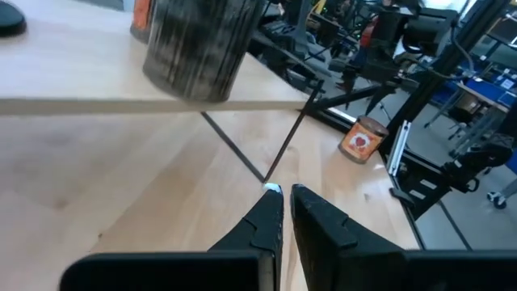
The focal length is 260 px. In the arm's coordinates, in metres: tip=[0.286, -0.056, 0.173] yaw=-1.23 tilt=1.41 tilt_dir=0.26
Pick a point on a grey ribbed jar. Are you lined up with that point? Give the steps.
Grey ribbed jar: at (202, 31)
Spot straight below the gripper: below the image
Offset right in the image ≈ -0.067 m
Offset up in the image ≈ 0.113 m
Image right, in the arm's axes = (cos(yaw), sin(yaw)) = (cos(-1.23), sin(-1.23)) = (0.334, -0.942)
Image up, in the arm's axes = (-sin(yaw), cos(yaw)) = (0.942, 0.334)
Move = offset right × image right + offset up × image up = -0.067 × (0.334, -0.942) + 0.113 × (0.942, 0.334) = (0.084, 0.101) m
New position = tip + move = (0.286, -0.056) + (0.084, 0.101) = (0.370, 0.045) m
Length of the move = √(0.084² + 0.101²) = 0.131 m
Lined up (within 0.02 m)? 0.131 ≥ 0.02, so no
